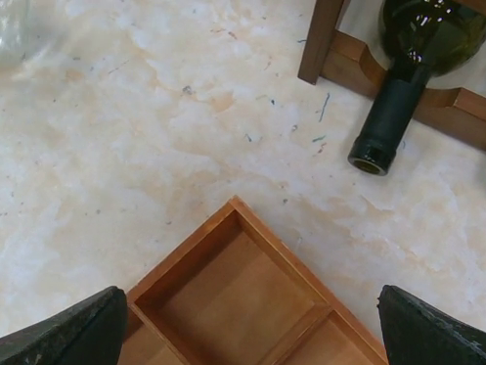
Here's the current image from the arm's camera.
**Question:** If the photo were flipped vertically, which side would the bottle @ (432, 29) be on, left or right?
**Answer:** Right

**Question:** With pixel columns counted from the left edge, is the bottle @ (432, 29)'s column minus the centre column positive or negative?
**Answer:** Positive

